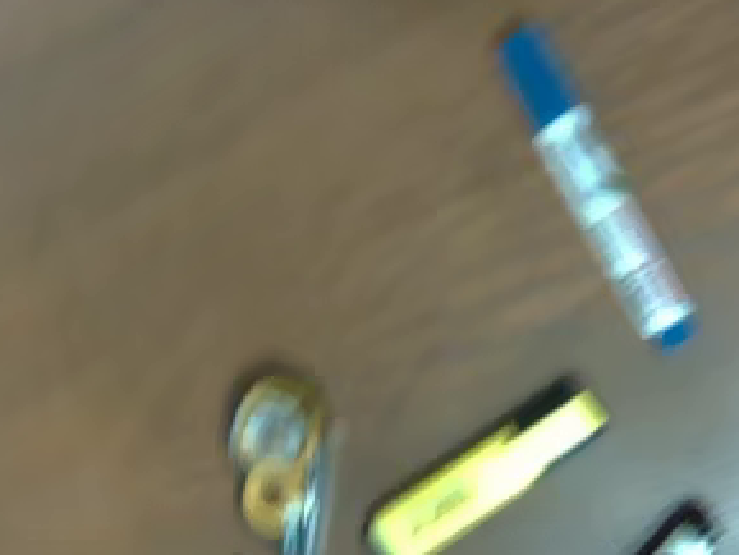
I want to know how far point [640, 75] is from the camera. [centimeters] The camera is 33.0 cm from point [640, 75].
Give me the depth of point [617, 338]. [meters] Around 0.336 m.
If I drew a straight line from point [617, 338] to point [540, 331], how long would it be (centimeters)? I'd say 3.2 cm.
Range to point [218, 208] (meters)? 0.389 m or so.
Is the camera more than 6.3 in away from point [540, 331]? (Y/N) Y
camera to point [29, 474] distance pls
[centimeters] It's roughly 42.7 cm from the lens.
